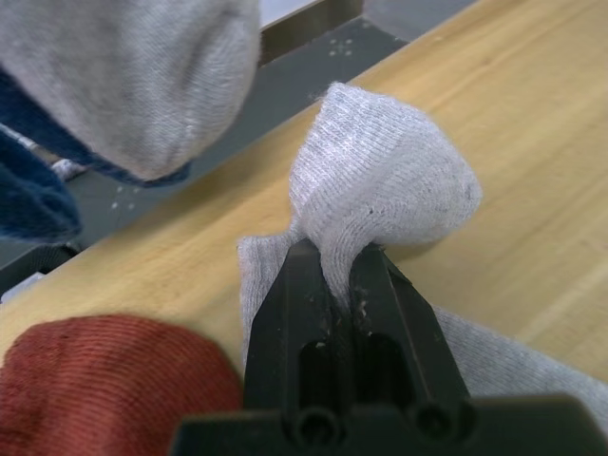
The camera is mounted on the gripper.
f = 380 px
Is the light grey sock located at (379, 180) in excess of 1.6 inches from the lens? Yes
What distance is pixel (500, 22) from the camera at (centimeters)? 15.7 centimeters
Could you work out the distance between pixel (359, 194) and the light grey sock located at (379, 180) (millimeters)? 6 millimeters
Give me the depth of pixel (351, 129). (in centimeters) 9.7 centimeters
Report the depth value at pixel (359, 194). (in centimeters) 8.7 centimeters
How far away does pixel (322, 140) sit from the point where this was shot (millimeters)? 99 millimeters
